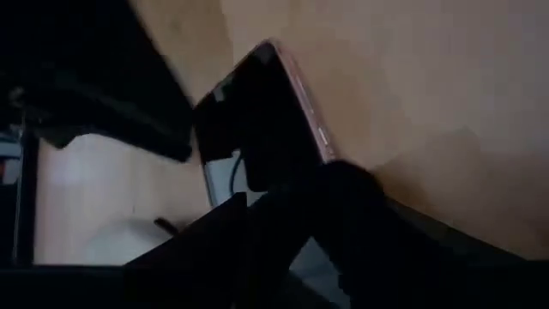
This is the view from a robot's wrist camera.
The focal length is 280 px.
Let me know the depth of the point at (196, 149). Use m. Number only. 0.166
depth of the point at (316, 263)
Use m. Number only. 0.108
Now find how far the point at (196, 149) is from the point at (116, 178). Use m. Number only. 0.119
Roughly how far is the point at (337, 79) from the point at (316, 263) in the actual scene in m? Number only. 0.073
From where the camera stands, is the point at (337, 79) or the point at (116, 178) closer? point at (337, 79)
